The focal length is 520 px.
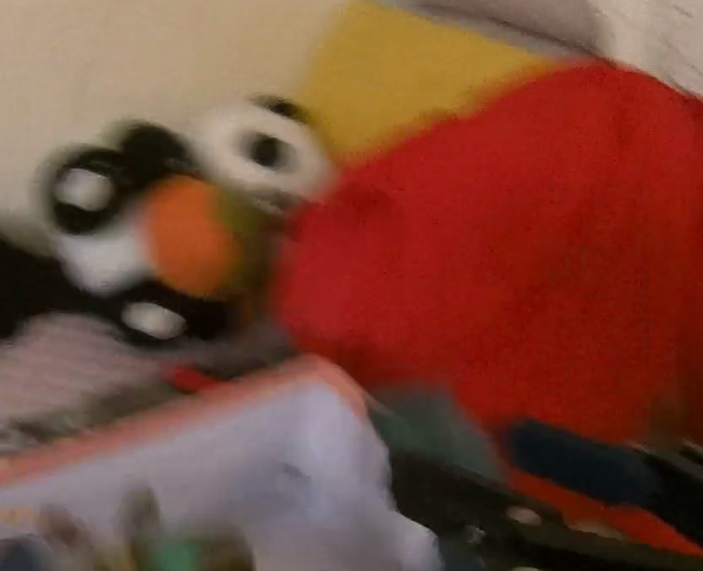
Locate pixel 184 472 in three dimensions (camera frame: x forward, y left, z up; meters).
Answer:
(0.310, 0.095, -0.109)

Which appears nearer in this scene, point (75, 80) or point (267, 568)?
point (267, 568)

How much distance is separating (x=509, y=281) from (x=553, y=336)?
6.0 centimetres

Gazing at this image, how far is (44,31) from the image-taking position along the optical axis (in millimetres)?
484

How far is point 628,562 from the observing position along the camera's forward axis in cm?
12.6

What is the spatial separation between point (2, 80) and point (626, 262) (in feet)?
2.03

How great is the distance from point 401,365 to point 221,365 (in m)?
0.20

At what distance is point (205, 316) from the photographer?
21.66 inches

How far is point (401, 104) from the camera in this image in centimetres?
72.3

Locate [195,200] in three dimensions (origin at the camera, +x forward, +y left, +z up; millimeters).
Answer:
(520, 143, 81)

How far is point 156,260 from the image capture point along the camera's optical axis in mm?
523

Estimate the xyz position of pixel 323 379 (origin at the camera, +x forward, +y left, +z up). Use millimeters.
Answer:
(371, 18, -61)

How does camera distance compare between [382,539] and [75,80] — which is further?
[75,80]

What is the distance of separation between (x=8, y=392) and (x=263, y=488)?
25.9 cm

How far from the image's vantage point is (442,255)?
46.8cm

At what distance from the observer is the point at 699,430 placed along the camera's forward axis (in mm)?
477

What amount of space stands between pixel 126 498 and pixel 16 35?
463mm

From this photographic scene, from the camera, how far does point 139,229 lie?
0.52m

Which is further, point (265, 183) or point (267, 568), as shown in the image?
point (265, 183)

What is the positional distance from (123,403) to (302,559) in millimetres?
213

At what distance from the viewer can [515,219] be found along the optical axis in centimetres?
48.6
